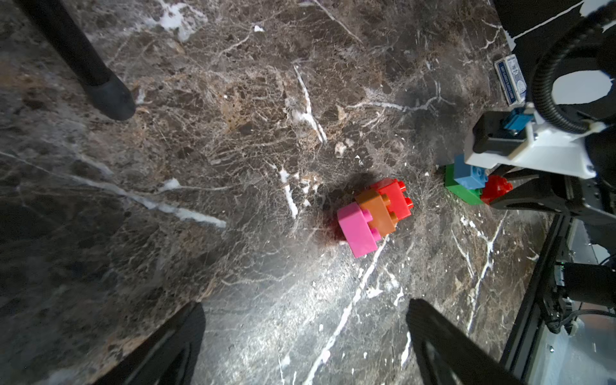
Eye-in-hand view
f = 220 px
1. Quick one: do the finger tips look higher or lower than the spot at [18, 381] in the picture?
higher
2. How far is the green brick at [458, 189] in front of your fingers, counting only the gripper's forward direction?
around 18.9 cm
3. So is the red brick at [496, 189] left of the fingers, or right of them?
right
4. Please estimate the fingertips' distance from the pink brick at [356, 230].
around 8.5 cm
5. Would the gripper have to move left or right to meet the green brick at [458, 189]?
right
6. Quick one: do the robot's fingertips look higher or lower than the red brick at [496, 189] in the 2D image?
lower
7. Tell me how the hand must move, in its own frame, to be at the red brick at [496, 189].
right: 25.1 cm / down: 4.1 cm / forward: 18.5 cm
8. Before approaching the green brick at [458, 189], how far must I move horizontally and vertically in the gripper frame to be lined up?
right: 20.5 cm / down: 4.3 cm
